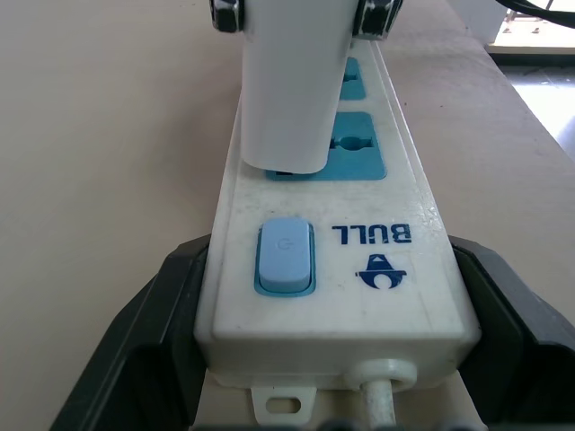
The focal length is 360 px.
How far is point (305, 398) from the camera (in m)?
0.09
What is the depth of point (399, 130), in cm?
11.6
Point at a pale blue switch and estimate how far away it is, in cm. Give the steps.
Pixel: (284, 265)
Opposite edges: (259, 255), (310, 255)
Size in the image = 310 - 259 = 51 px
Physical size: about 1.1 cm
Distance from the camera = focal length * physical size / size in the image = 360 * 1.1 / 51 = 7.8 cm
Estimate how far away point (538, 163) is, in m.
0.15
